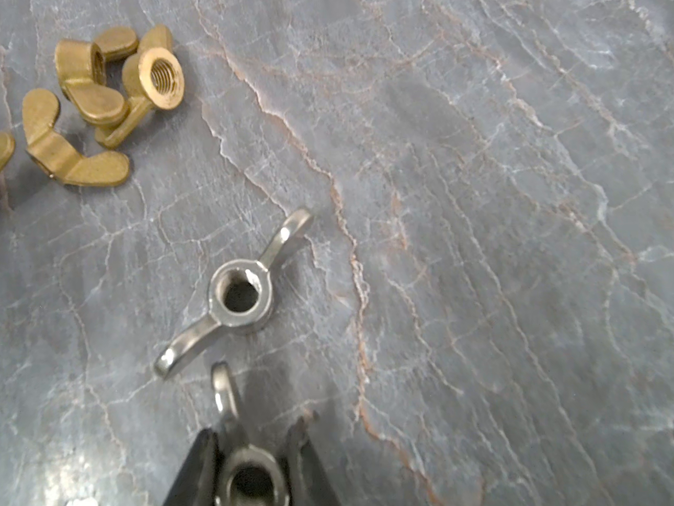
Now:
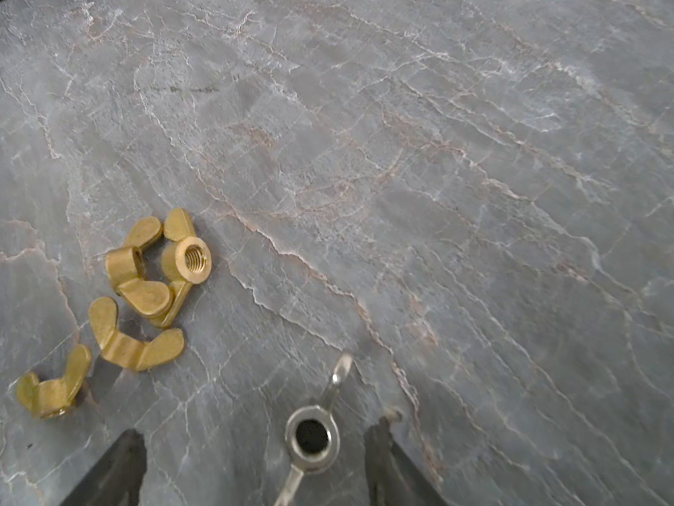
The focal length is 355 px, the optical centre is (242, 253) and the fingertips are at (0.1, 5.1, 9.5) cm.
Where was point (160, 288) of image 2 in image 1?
[114, 96]
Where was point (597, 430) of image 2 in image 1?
[546, 375]
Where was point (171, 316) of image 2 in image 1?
[119, 135]
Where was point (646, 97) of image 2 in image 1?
out of view
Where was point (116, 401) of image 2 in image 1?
[34, 213]
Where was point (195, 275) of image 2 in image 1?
[159, 98]
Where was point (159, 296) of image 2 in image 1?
[110, 103]
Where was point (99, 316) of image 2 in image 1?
[34, 109]
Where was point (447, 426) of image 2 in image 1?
[391, 331]
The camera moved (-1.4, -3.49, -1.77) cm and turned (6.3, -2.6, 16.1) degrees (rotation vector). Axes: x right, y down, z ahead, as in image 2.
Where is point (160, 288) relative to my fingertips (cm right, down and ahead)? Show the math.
Match in image 1: (114, 96)
Lens distortion: small, but non-square pixels can throw off triangulation
Estimated depth ≈ 13.9 cm
Right of the camera = (x - centre x) × depth / focal length = (160 - 242) × 13.9 / 355 = -3.2 cm
Down from the camera = (y - centre y) × depth / focal length = (288 - 253) × 13.9 / 355 = 1.4 cm
Offset = (right, down, depth) - fingertips = (-3.2, 1.4, 13.9) - (0.1, 5.1, 9.5) = (-3.3, -3.7, 4.4) cm
Would the fingertips close on that exact spot? no
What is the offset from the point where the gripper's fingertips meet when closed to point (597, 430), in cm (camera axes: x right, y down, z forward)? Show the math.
Match in image 1: (546, 375)
Lens distortion: small
With the camera's turn undone = (546, 375) rotated by (-6.3, 2.6, -16.1) degrees = (615, 326)
Disparity in y = 326 - 430 = -104 px
Pixels from centre = 326 - 253 = 73 px
Depth = (focal length × move down - pixels from centre × move ahead) / disparity = (355 × (-3.49) - 73 × (-1.77)) / (-104) = (-1238.95 - (-129.21)) / (-104) = -1109.74 / (-104) = 10.7 cm
Right of the camera ≈ 10.7 cm
Down from the camera ≈ 5.0 cm
Offset = (right, down, depth) - fingertips = (10.7, 5.0, 10.7) - (0.1, 5.1, 9.5) = (10.6, -0.1, 1.2) cm
Would the fingertips close on that exact spot? no
